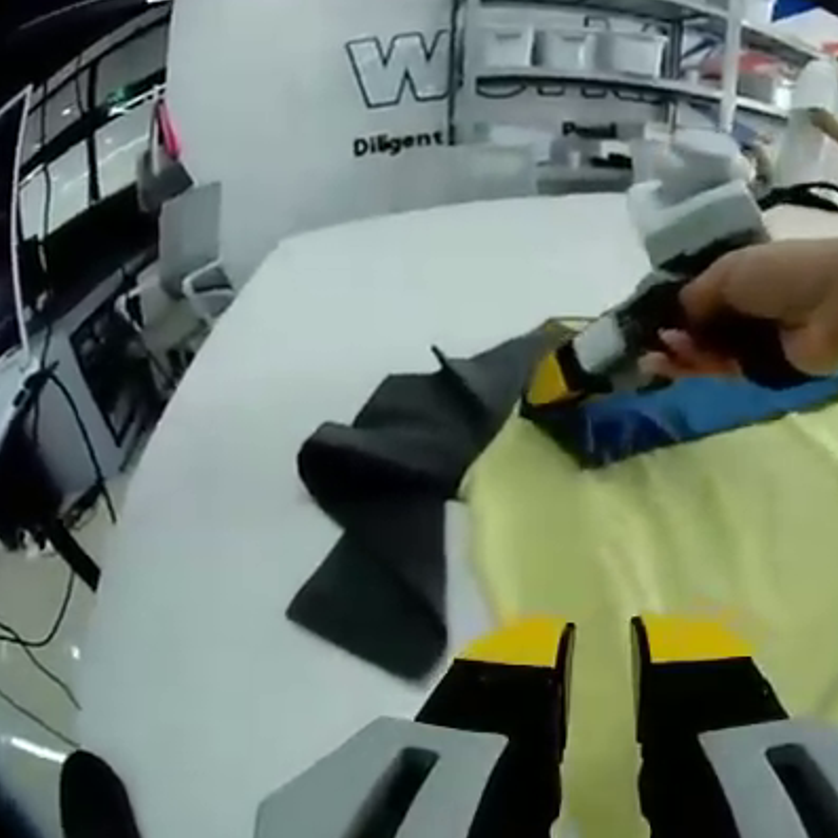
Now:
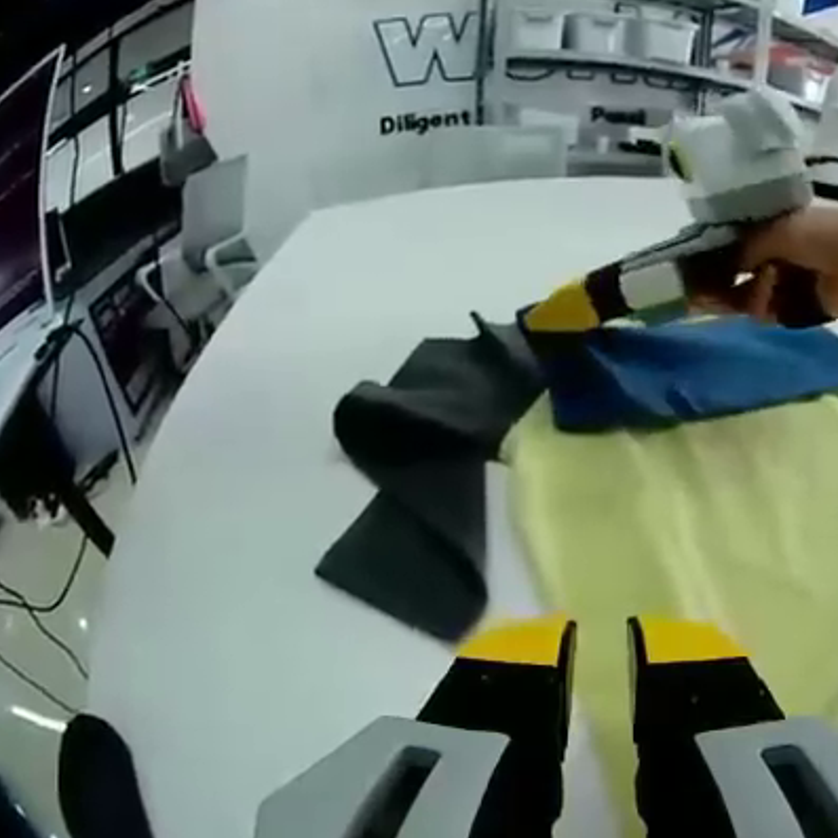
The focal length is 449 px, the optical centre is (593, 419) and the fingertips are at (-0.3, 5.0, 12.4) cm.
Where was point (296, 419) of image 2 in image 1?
[266, 458]
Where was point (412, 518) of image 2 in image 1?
[375, 559]
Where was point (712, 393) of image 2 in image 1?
[672, 419]
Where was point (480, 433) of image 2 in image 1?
[439, 472]
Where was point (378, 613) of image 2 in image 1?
[345, 653]
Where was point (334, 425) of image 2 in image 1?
[299, 467]
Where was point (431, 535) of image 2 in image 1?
[393, 576]
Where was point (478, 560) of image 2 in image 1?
[437, 601]
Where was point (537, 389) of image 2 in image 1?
[496, 424]
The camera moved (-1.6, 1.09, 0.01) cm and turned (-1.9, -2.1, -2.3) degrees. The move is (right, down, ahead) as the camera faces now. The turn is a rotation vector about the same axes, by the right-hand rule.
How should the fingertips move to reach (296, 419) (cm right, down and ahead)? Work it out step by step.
In image 1: (266, 458)
Lens distortion: too large to triangulate
Depth by eye ≈ 27.2 cm
Right of the camera ≈ -21.4 cm
Down from the camera ≈ 0.0 cm
Offset = (right, down, depth) - fingertips = (-21.4, 0.0, 27.2) - (-0.3, 5.0, 12.4) = (-21.1, -5.0, 14.8) cm
Between the fingers? no
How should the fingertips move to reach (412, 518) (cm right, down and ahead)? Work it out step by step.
In image 1: (375, 559)
Lens distortion: too large to triangulate
Depth by eye ≈ 21.2 cm
Right of the camera ≈ -9.2 cm
Down from the camera ≈ 5.0 cm
Offset = (right, down, depth) - fingertips = (-9.2, 5.0, 21.2) - (-0.3, 5.0, 12.4) = (-8.9, 0.0, 8.8) cm
Between the fingers? no
